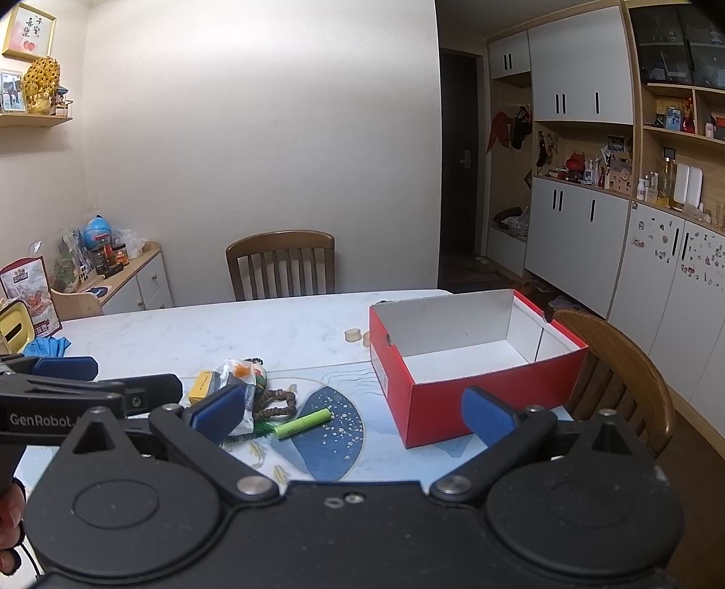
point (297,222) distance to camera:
142.8 cm.
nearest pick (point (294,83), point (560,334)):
Point (560,334).
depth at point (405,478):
36.8 cm.
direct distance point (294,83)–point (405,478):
143.6 cm.
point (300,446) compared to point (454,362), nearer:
Point (300,446).
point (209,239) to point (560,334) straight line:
138.0 cm.
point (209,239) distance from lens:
137.4 cm.
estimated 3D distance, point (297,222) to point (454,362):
106.7 cm.
